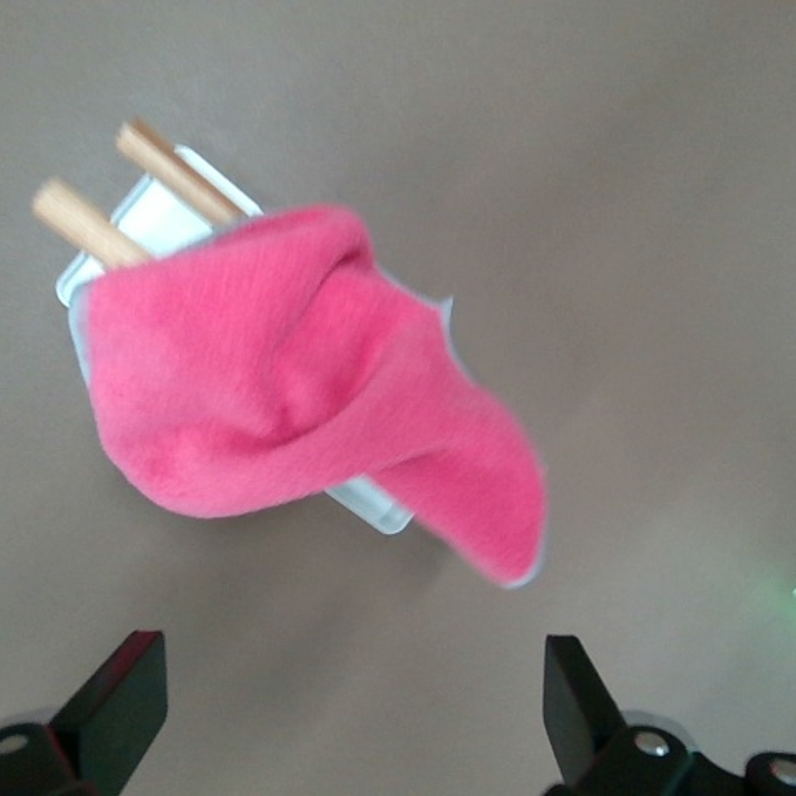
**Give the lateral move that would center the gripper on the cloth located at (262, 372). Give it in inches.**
It's 1.5 inches left.

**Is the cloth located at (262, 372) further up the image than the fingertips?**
Yes.

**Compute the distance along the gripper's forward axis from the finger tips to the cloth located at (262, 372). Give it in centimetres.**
Approximately 7.4 centimetres.

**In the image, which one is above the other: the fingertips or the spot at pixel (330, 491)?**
The spot at pixel (330, 491) appears above the fingertips in the image.

